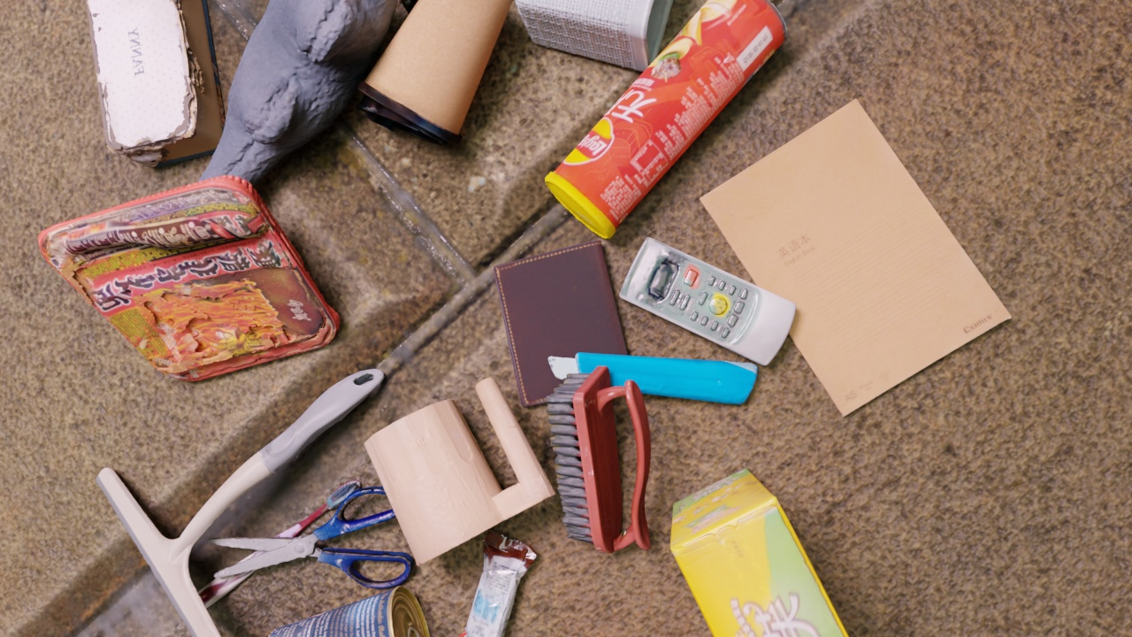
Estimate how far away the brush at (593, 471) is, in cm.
61.8
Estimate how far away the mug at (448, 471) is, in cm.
63.0
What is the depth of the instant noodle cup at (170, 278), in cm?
64.7
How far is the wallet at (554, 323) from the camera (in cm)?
66.8
